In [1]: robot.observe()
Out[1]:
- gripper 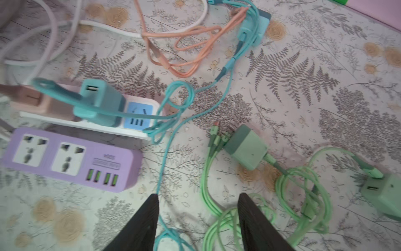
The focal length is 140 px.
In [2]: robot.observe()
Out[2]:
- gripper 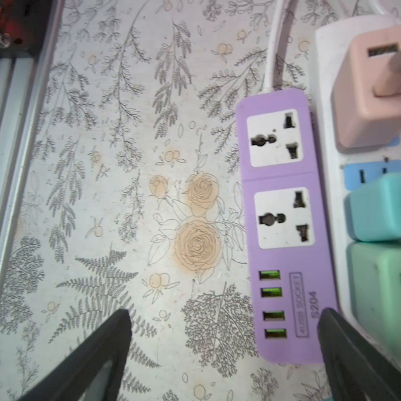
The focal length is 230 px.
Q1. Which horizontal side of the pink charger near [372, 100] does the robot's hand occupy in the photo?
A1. left

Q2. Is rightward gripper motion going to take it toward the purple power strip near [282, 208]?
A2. yes

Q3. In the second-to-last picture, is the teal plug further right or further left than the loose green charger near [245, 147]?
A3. left

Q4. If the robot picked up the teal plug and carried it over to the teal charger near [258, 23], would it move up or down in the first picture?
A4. up

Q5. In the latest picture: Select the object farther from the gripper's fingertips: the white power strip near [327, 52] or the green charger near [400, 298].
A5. the white power strip

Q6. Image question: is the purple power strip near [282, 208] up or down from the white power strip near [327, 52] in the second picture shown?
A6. down

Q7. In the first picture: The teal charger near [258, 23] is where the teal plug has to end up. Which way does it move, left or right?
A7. right

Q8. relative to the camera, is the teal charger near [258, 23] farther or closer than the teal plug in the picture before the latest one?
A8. farther

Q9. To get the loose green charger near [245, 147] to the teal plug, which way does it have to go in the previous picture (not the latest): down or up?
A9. up

